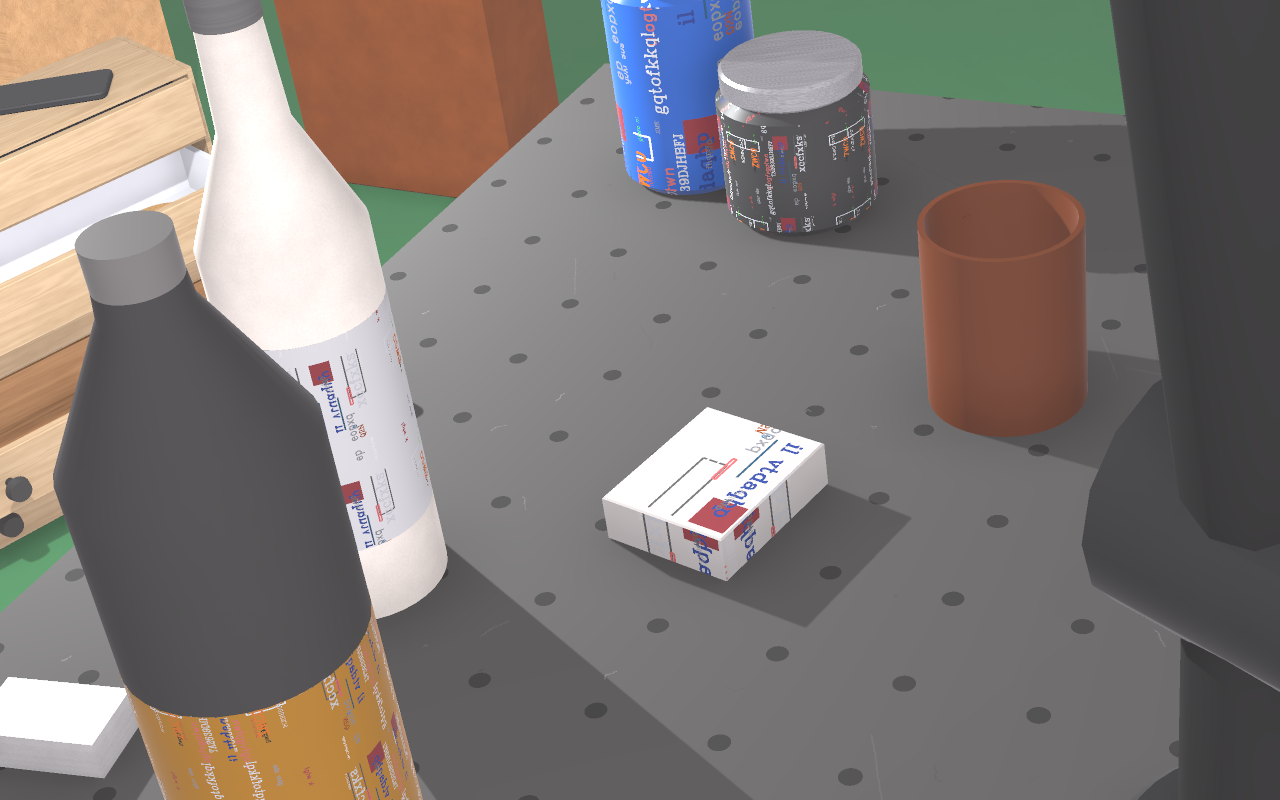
further back: point x=661, y=113 or the mug located at x=1004, y=307 = Point x=661, y=113.
further back: the bottle located at x=313, y=297 or point x=1090, y=255 = Point x=1090, y=255.
further back: the jar located at x=796, y=133 or the block located at x=63, y=726 = The jar.
further back: point x=274, y=195 or point x=326, y=79 = Point x=326, y=79.
